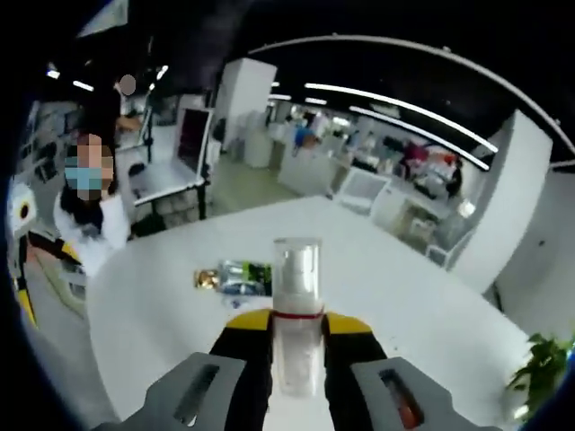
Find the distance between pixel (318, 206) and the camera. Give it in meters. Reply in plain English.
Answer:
I'd estimate 0.96 m.
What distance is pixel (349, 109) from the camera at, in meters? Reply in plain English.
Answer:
It's 4.22 m away.
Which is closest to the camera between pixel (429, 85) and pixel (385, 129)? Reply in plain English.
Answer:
Should be pixel (429, 85).
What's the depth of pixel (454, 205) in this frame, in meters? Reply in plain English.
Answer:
Roughly 2.50 m.
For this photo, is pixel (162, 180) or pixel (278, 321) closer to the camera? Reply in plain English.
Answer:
Pixel (278, 321) is closest.
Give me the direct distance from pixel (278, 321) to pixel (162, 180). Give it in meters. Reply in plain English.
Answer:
Close to 0.68 m.
